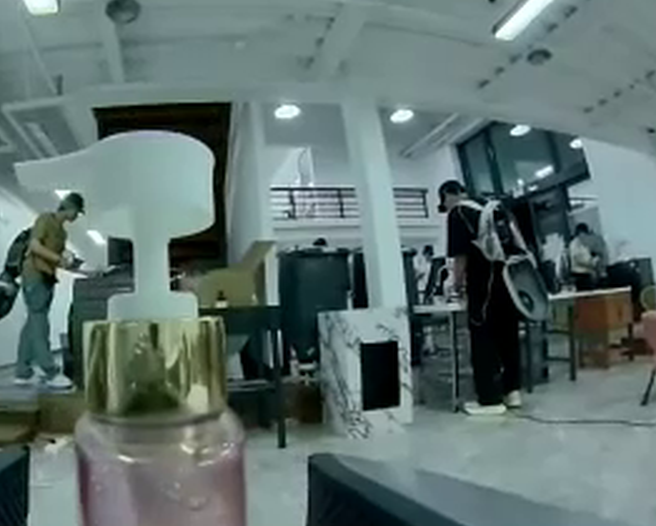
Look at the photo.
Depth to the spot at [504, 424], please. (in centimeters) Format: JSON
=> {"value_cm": 242.9}
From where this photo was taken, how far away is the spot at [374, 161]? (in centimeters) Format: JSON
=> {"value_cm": 317.3}
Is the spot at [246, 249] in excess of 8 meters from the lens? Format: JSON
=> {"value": false}
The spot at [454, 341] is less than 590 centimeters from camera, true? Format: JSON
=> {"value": true}
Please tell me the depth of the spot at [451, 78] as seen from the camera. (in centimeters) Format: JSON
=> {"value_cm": 366.1}
